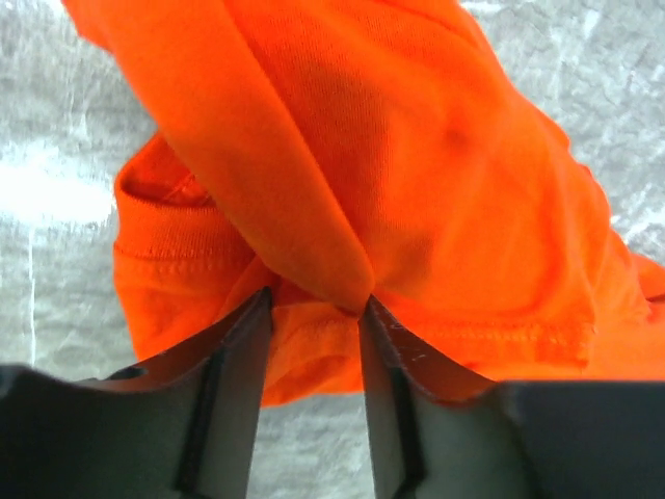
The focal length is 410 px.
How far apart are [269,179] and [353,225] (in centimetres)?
3.2

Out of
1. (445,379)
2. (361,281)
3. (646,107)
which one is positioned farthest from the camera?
(646,107)

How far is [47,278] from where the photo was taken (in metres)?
0.139

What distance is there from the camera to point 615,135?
202 mm

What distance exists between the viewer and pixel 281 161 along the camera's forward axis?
116 millimetres

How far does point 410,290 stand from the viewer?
15.1 cm

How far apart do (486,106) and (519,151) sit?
0.020m

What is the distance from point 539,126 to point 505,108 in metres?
0.019

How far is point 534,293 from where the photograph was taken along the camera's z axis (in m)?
0.160

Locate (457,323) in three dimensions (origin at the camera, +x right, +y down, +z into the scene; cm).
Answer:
(5.4, 3.1, 17.3)

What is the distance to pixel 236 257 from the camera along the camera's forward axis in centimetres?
14.6

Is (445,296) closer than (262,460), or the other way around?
(445,296)

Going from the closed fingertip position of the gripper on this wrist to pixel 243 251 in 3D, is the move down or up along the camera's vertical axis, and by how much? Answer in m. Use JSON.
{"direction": "up", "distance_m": 0.018}

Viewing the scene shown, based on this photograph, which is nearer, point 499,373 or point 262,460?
point 499,373

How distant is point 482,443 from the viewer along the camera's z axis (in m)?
0.037

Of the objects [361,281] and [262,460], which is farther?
[262,460]

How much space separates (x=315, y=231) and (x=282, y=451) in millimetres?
135

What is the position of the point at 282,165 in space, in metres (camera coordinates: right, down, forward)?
(-0.014, -0.025, 0.117)

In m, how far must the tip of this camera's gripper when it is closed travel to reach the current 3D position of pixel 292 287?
0.010

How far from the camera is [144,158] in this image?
0.426ft

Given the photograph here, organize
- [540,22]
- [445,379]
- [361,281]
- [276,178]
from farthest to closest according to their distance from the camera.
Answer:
[540,22]
[361,281]
[276,178]
[445,379]

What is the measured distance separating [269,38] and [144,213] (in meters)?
0.066

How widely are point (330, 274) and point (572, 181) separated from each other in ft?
0.312

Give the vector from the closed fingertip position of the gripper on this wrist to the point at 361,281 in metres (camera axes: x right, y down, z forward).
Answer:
(0.016, -0.008, -0.010)

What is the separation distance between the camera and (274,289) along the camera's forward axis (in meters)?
0.150

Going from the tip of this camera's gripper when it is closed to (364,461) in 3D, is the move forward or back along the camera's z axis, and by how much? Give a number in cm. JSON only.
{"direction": "forward", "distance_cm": 7.9}

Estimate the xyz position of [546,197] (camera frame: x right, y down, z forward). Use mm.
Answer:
(75, -19, 141)
